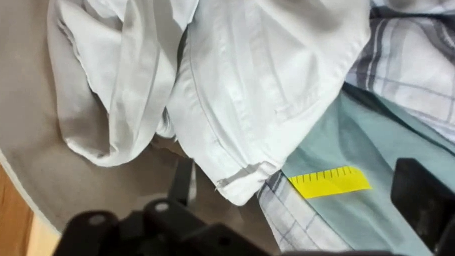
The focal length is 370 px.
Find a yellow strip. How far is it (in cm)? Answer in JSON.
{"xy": [330, 182], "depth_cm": 26.9}
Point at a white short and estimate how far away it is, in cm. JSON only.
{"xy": [255, 64], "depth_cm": 25.4}
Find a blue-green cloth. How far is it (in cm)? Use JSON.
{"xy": [368, 137], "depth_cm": 24.7}
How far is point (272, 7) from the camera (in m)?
0.23
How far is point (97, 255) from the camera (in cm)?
9.3
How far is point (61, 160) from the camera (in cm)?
26.3
